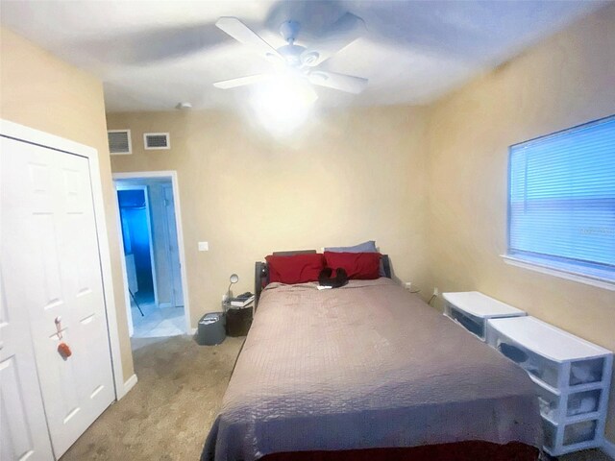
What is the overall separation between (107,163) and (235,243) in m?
1.49

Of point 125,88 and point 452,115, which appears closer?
point 125,88

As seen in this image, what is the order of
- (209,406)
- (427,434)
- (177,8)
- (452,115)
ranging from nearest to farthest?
(427,434) < (177,8) < (209,406) < (452,115)

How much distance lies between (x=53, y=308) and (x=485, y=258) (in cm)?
334

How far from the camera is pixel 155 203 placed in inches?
168

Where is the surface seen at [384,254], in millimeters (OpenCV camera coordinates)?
(962, 293, 3443)

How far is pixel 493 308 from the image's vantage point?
2.24 meters

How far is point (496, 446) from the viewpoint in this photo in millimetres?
1259

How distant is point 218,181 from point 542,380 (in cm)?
327

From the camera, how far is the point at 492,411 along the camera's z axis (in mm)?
1238

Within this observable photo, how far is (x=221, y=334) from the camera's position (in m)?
3.07

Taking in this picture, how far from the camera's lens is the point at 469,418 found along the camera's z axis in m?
1.23

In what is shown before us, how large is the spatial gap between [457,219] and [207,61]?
2738mm

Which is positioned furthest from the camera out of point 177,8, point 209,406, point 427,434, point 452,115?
point 452,115

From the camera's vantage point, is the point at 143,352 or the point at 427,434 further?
the point at 143,352

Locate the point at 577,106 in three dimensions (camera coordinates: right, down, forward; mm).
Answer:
(1666, -769, 1711)

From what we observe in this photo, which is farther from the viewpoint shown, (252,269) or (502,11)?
(252,269)

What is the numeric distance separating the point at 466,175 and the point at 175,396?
3298 millimetres

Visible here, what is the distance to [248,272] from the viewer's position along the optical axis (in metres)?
3.37

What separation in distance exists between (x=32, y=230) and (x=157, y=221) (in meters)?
2.76

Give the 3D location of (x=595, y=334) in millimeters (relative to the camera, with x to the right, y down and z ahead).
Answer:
(1728, 626, 1662)

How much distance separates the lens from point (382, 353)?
5.10 feet

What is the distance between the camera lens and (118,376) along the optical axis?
225cm
